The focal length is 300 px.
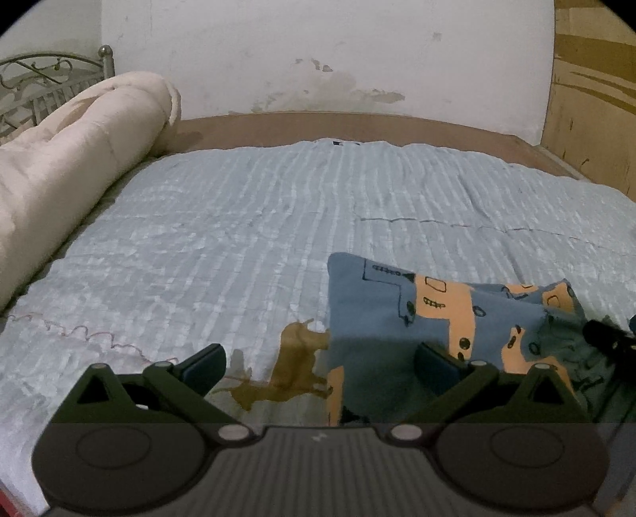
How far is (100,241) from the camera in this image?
304 mm

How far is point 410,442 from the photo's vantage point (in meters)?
0.055

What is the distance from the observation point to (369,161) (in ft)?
1.502

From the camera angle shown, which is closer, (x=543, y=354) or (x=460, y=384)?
(x=460, y=384)

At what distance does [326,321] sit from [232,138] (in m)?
0.837

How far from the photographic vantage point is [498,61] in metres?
0.889

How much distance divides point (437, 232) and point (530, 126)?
1.374 metres

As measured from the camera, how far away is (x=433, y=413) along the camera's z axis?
0.068 metres

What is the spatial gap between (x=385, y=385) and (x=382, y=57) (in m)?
1.351

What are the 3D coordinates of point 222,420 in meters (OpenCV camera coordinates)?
(-0.025, 0.037, 0.065)

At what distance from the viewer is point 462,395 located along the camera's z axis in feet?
0.246

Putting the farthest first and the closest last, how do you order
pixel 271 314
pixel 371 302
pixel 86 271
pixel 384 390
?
1. pixel 86 271
2. pixel 271 314
3. pixel 371 302
4. pixel 384 390

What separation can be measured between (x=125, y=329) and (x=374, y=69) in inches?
52.50

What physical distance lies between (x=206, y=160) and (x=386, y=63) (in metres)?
1.017

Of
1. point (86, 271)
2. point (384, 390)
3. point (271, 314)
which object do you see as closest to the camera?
point (384, 390)

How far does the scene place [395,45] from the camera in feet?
3.132

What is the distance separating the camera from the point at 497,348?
5.71 inches

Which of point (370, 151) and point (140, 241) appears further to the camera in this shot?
point (370, 151)

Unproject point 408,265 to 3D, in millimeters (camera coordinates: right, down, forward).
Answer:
(77, -10, 254)

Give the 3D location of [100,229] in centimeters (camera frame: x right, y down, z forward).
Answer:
(-31.4, -6.7, 33.0)

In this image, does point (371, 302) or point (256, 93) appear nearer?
point (371, 302)

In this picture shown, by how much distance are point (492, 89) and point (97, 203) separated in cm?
151.9

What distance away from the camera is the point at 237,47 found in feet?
3.337
